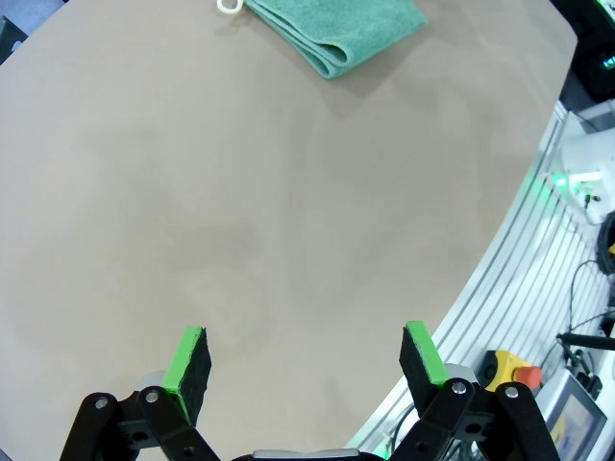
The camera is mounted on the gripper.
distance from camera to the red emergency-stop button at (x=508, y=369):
47 centimetres
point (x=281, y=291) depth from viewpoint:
32 centimetres
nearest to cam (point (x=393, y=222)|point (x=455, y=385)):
Point (x=455, y=385)
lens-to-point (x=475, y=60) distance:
41 centimetres
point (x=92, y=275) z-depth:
28 centimetres
